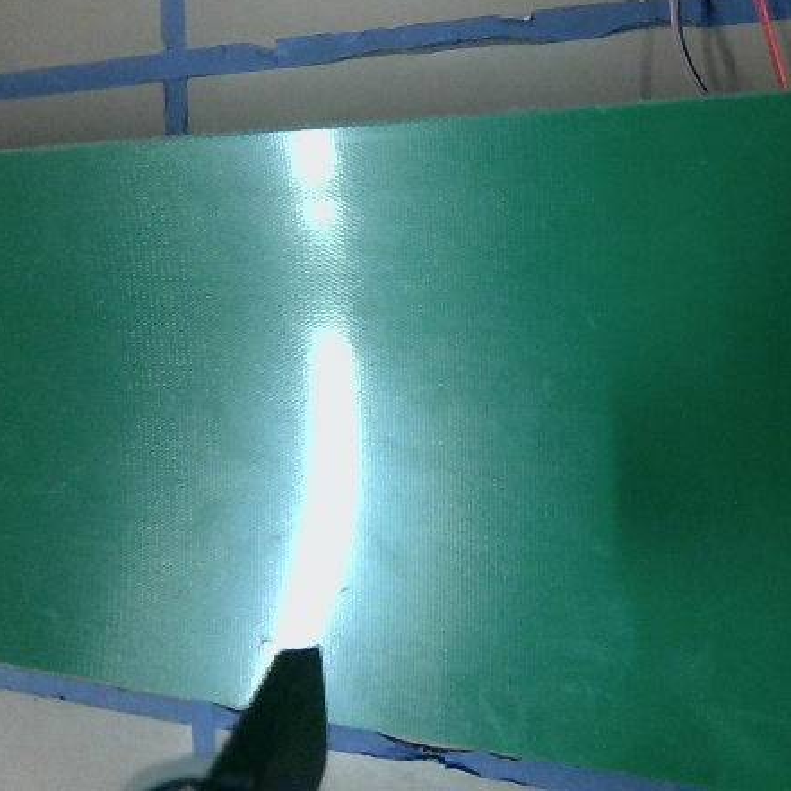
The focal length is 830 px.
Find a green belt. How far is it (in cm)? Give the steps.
Location: (320, 451)
Edges: (507, 117), (507, 752)
Size in the image = 752 - 117 = 635 px
True size ≈ 14.8 cm
Depth = focal length × true size / size in the image = 830 × 14.8 / 635 = 19.3 cm
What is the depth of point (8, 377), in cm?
23.9
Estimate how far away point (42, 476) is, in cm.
23.7
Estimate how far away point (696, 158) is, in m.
0.174
